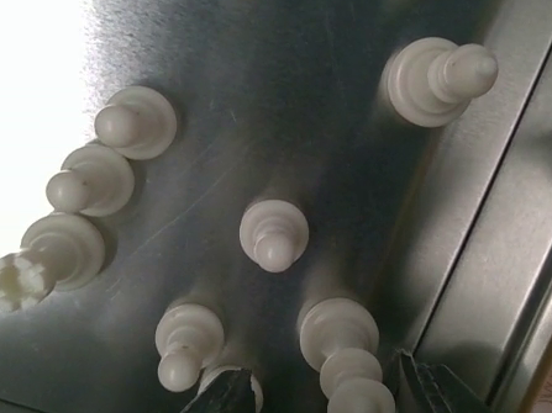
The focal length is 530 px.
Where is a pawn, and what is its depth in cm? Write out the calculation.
Position in the image: (440, 75)
Endpoints: (397, 111), (474, 44)
Size in the image = sqrt((474 - 397)**2 + (111 - 44)**2) = 102 px
Actual size ~ 2.3 cm
Distance from the camera = focal length * actual size / size in the image = 530 * 2.3 / 102 = 12.0 cm
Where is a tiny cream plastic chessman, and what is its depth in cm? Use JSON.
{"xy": [338, 326], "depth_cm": 12.4}
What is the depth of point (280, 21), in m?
0.12
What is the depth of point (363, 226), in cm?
13.0
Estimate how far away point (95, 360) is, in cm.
12.9
